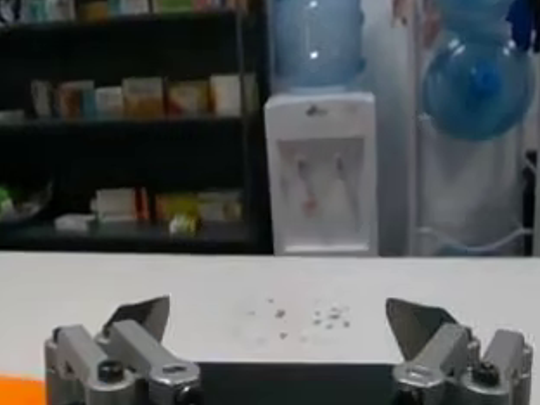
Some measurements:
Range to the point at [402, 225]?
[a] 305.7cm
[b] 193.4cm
b
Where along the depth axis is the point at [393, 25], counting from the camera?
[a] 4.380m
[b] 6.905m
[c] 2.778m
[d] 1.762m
d
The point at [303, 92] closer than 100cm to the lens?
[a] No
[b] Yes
a
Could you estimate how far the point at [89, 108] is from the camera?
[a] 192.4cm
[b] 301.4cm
a
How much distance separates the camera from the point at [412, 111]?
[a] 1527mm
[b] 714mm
a
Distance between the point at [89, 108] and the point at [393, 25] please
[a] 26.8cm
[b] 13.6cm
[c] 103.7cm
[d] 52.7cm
c
